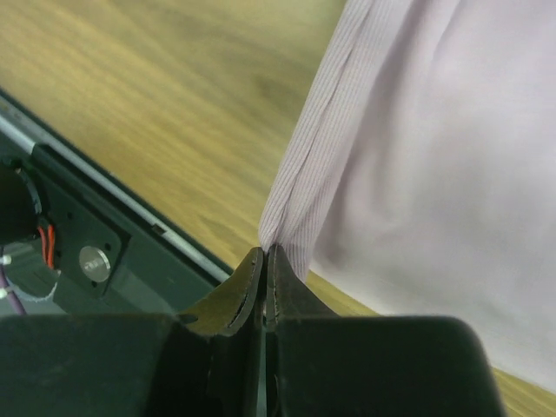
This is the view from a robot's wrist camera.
Relative to the camera, is the spot at pixel (29, 183) farther off than the spot at pixel (69, 33)? Answer yes or no.
=> yes
From the spot at pixel (513, 324), how far is the spot at pixel (128, 97) (centimeters)?
=> Looks like 25.6 centimetres.
Which is the more distant of the spot at pixel (513, 324) and the spot at pixel (95, 153)?
=> The spot at pixel (95, 153) lies farther out.
how far the spot at pixel (69, 33) from the spot at pixel (514, 322)
Answer in centimeters.
=> Somewhere around 31.2 centimetres.
